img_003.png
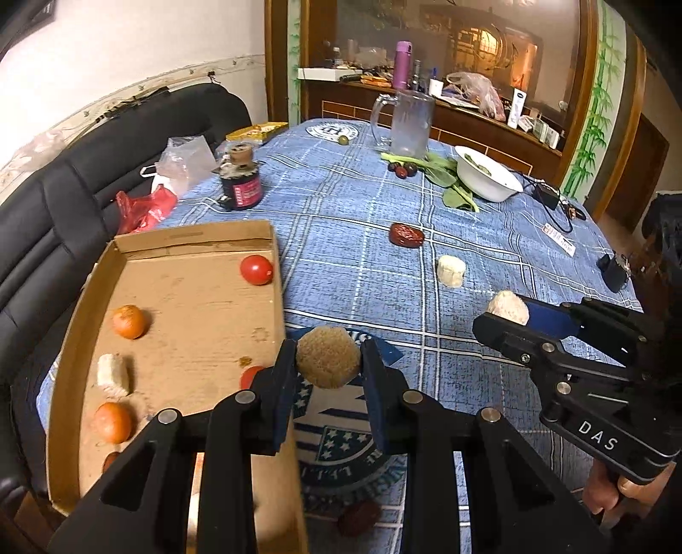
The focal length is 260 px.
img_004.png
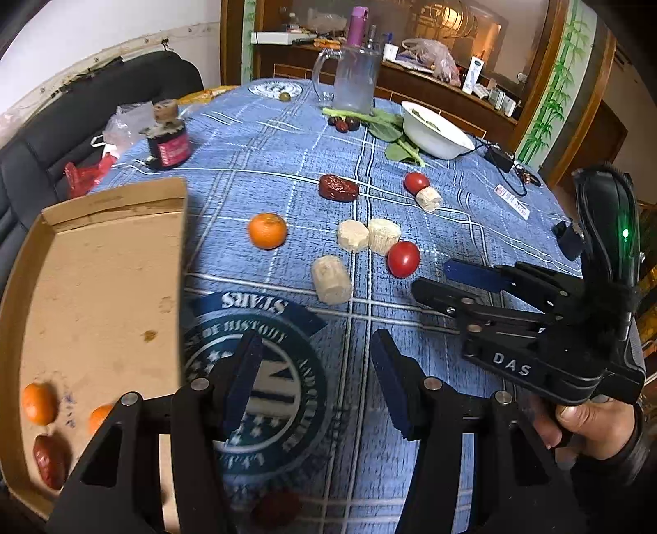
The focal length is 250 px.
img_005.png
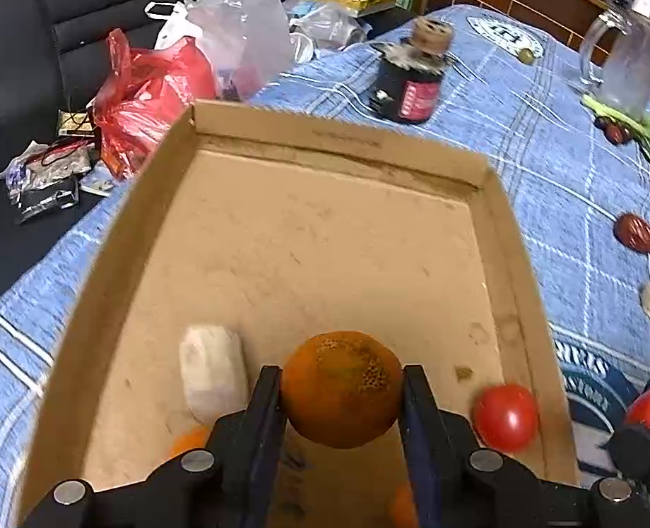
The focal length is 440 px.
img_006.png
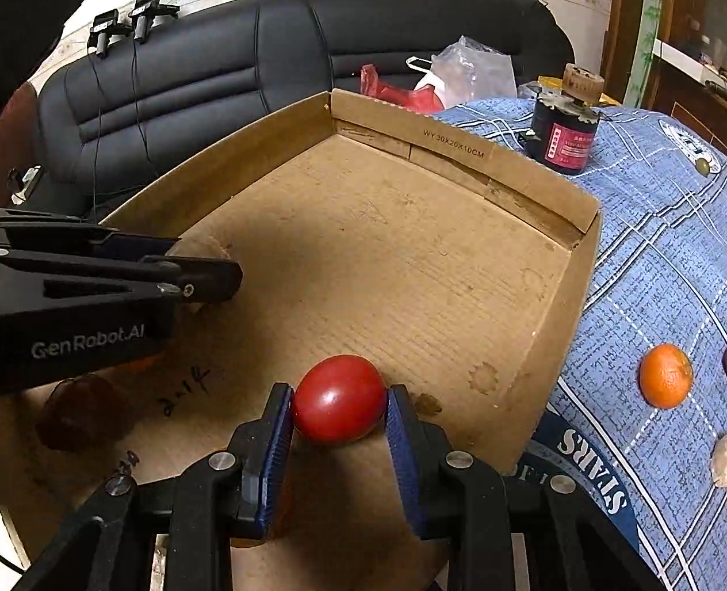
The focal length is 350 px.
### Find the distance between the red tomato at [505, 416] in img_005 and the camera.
16.9 centimetres.

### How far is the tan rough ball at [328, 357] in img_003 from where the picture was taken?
10.8 centimetres.

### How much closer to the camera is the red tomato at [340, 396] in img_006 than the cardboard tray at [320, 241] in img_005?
13.9 centimetres.

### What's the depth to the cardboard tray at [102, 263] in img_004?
17.5 centimetres.

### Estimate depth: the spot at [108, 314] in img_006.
6.1 centimetres.

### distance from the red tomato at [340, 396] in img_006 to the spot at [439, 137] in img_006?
17.5 centimetres.

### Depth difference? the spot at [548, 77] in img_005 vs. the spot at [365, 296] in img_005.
26.6 centimetres.

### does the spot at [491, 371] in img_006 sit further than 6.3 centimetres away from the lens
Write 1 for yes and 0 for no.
1

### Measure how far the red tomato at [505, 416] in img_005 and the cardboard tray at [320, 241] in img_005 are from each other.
13.5 centimetres.

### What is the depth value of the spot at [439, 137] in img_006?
20.7 centimetres.

